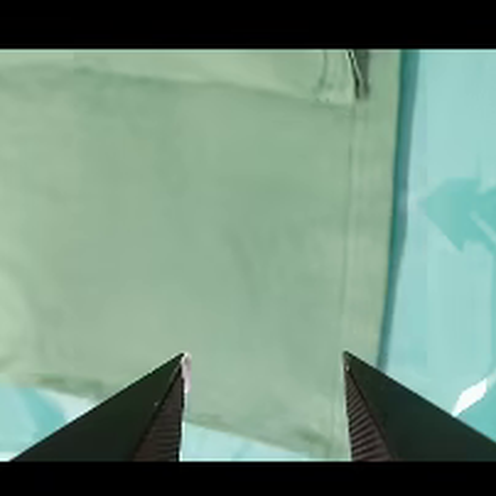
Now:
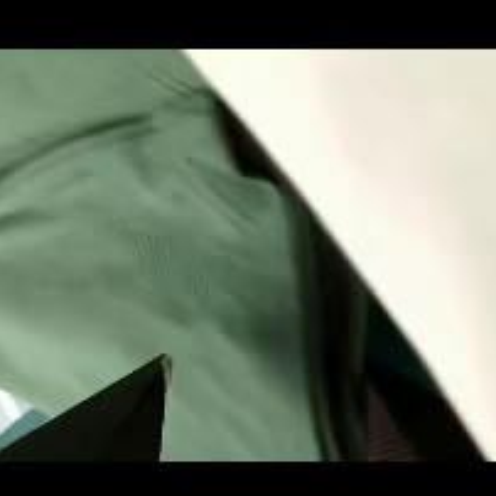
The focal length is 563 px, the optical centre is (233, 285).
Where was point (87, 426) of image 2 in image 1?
on the gripper
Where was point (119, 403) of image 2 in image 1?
on the gripper
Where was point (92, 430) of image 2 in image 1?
on the gripper
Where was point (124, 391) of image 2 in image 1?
on the gripper
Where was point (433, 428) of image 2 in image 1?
on the gripper
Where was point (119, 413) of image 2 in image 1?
on the gripper
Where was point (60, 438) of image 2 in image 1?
on the gripper
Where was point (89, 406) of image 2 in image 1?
on the gripper
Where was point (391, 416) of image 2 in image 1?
on the gripper
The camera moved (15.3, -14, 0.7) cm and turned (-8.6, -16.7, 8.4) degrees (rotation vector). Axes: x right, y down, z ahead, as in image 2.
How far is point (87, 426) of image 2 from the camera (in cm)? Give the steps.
Match in image 1: it moves with the camera, so can't triangulate
Depth by eye ~ 11.9 cm
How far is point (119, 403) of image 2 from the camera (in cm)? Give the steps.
Match in image 1: it moves with the camera, so can't triangulate
Depth by eye ~ 13.1 cm
